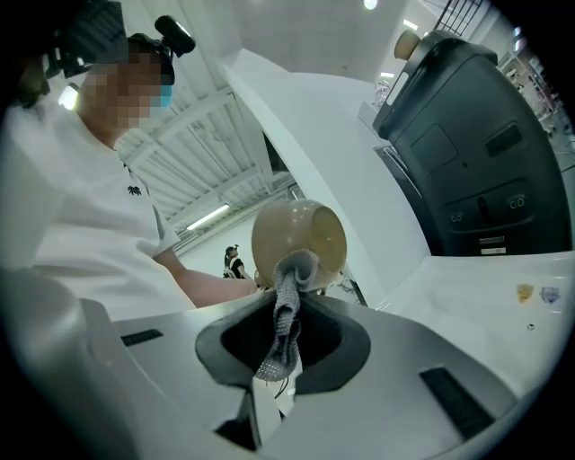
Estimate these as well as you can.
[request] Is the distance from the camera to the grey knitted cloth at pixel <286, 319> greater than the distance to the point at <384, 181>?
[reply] no
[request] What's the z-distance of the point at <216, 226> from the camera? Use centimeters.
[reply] 326.6 centimeters
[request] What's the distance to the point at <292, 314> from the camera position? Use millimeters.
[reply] 83 millimeters
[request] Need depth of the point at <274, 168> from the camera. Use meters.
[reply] 2.744 meters
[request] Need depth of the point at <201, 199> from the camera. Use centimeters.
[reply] 253.2 centimeters
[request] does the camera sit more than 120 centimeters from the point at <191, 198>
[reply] yes
